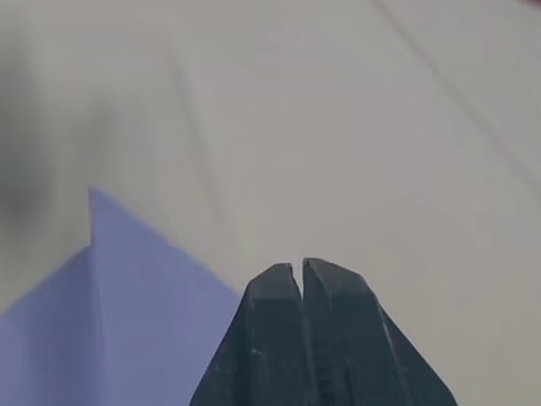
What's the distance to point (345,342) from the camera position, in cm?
6.8
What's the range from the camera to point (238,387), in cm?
6.5
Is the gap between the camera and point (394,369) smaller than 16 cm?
Yes.
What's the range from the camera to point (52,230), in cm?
20.8
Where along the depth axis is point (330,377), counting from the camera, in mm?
65
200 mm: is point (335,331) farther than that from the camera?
No.
